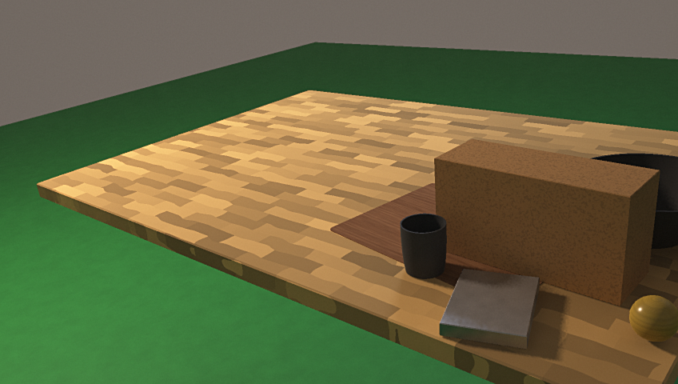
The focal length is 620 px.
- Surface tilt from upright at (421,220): 0°
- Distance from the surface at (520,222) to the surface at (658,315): 17.2 cm
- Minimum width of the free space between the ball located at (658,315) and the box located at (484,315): 8.8 cm
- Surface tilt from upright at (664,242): 41°
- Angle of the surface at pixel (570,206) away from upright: 0°
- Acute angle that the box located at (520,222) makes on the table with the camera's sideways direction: 43°
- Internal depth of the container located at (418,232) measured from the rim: 5.6 cm
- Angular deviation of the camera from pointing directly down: 68°
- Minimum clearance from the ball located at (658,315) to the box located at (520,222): 3.2 cm
